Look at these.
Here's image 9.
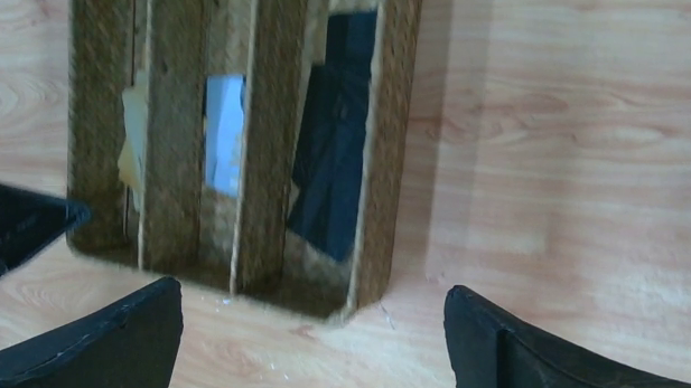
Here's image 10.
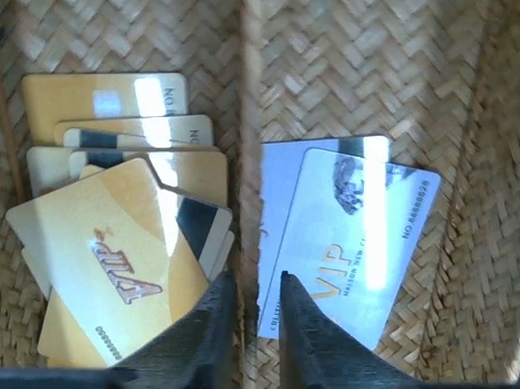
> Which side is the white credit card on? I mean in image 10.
right
